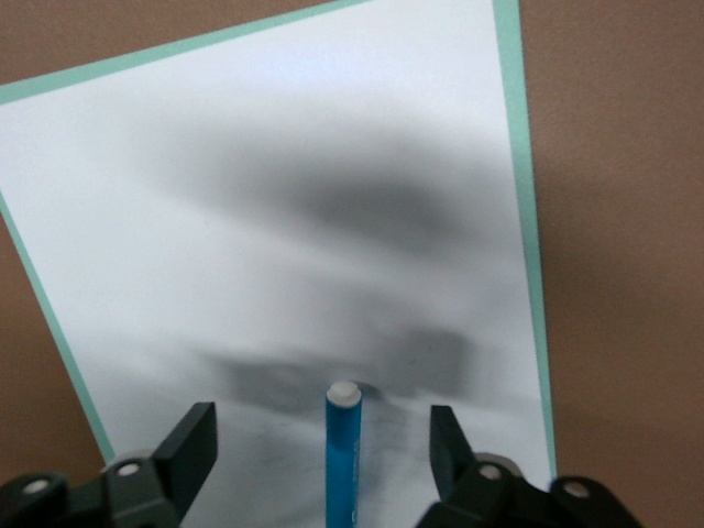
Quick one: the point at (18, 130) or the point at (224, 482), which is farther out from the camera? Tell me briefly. My answer is the point at (224, 482).
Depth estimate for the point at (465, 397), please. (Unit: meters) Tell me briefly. Roughly 0.189 m from the viewpoint.
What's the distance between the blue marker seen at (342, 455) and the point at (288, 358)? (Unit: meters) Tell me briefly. About 0.049 m apart.
